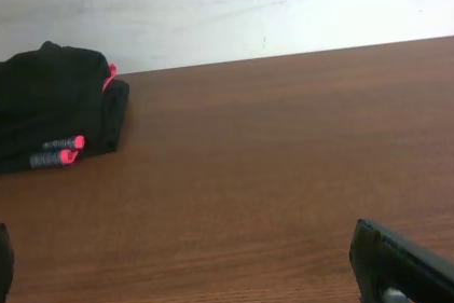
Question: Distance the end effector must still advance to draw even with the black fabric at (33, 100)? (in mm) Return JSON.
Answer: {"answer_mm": 310}

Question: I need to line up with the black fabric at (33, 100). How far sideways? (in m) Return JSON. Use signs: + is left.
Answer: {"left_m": 0.178}

